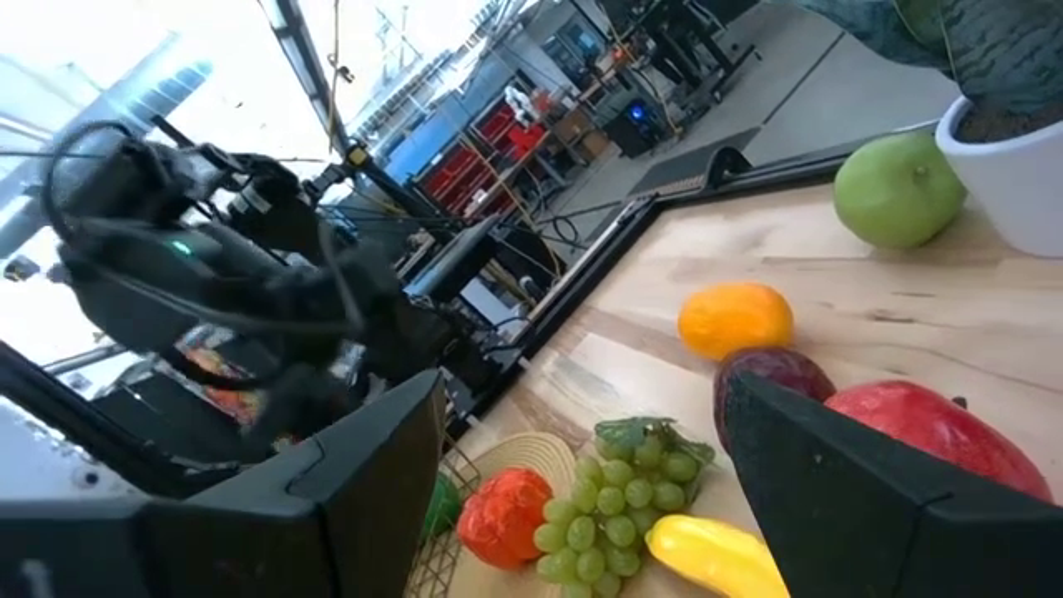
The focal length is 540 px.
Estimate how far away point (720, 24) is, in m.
4.525
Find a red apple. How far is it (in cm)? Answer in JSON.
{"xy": [891, 406], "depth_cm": 19.7}
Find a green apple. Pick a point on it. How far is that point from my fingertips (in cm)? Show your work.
Where the fingertips would meet: at (589, 395), depth ~ 10.9 cm
Green apple: at (899, 188), depth ~ 32.8 cm
Ahead = object depth - fingertip depth = 32.8 - 10.9 = 21.9 cm
Right of the fingertips ~ 21.1 cm
Down from the fingertips ~ -8.9 cm
Total distance = sqrt(ahead**2 + right**2 + down**2) = sqrt(21.9**2 + 21.1**2 + (-8.9)**2) = 31.7 cm
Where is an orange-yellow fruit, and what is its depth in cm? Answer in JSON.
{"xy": [736, 316], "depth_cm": 37.0}
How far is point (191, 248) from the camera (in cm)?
30.7
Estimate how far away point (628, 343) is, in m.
0.577
